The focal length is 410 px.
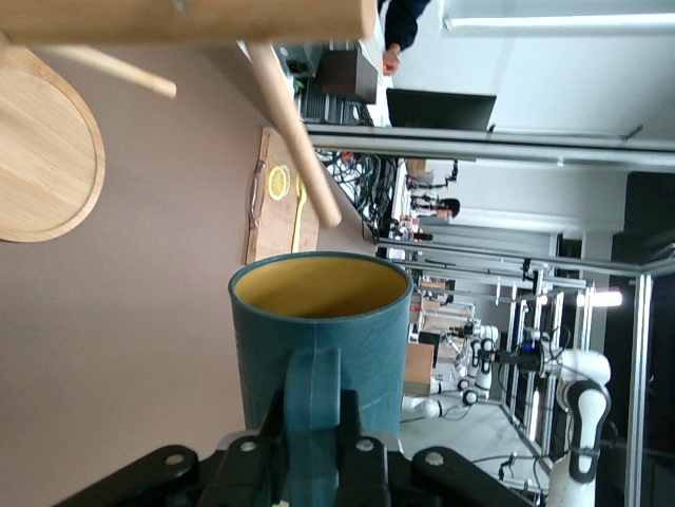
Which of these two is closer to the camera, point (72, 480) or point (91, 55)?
point (91, 55)

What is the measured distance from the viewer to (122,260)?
424 millimetres

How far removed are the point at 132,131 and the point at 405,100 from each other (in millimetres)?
1026

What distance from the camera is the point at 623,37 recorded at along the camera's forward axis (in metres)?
2.88

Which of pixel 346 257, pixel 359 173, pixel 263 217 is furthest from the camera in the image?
pixel 359 173

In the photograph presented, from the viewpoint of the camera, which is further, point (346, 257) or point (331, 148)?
point (331, 148)

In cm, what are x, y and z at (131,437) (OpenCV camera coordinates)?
(-24.0, 20.6, 46.4)

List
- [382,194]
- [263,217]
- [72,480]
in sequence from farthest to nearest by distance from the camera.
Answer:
[382,194]
[263,217]
[72,480]

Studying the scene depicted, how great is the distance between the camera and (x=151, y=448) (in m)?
0.50

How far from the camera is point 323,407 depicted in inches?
4.76

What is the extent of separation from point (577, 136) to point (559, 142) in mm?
36

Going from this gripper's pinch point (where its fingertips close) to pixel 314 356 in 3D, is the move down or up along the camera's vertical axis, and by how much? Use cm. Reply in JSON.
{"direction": "up", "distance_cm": 3.0}

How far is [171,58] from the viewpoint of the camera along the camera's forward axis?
46.0 centimetres

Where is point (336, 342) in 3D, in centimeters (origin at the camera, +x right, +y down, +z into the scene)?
(-0.1, 2.8, 13.7)

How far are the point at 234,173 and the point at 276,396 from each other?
0.53m

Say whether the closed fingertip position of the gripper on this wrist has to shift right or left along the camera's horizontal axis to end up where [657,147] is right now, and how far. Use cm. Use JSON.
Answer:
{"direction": "right", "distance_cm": 54.4}

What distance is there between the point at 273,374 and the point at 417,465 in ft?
0.19

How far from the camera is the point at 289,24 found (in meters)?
0.14

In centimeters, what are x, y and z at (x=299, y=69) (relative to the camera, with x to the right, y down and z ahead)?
(-7.7, -34.7, 74.8)

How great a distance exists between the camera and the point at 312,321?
13.6 centimetres

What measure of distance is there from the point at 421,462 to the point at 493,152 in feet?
2.32

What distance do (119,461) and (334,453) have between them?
43.9cm

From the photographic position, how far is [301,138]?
0.17 meters

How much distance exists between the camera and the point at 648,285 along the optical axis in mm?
1613

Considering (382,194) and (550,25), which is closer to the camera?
(382,194)

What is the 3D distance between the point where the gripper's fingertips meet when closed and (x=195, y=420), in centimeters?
50.2

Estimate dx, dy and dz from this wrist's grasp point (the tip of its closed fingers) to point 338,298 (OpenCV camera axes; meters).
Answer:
(0.009, -0.043, 0.034)
